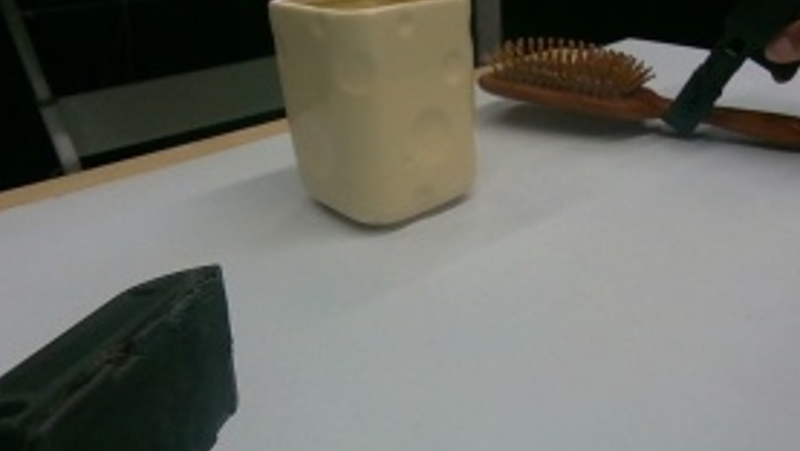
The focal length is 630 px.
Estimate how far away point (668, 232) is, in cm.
32.5
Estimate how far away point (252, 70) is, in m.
1.73
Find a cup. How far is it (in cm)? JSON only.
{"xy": [376, 96], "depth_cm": 29.5}
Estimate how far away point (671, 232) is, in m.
0.33
